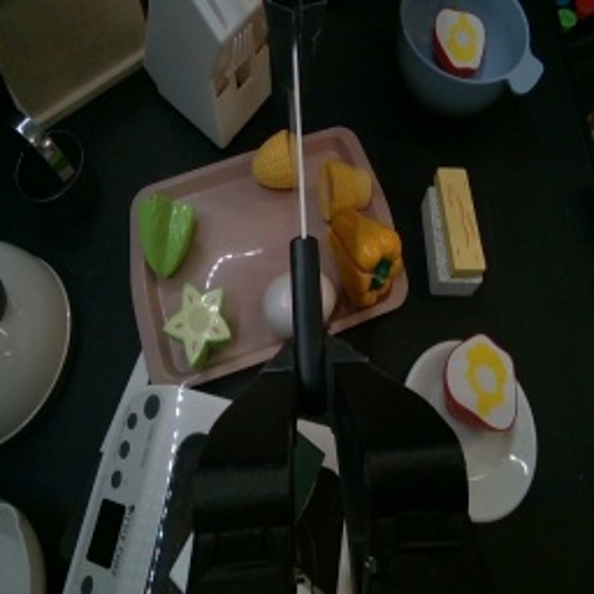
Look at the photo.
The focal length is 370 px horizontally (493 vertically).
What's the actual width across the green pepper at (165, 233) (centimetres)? 3.6
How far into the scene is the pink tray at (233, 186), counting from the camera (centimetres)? 29.7
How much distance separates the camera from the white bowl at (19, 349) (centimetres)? 22.7
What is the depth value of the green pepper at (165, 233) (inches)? 10.4
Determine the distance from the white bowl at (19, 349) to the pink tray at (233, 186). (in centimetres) 16.9
